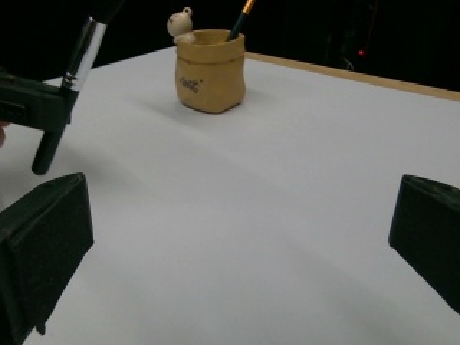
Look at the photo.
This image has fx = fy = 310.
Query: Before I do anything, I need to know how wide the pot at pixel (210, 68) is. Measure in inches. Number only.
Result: 3.0
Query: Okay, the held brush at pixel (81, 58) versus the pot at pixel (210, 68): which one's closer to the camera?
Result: held brush
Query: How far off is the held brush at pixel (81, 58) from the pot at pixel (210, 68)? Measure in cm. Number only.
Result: 16.4
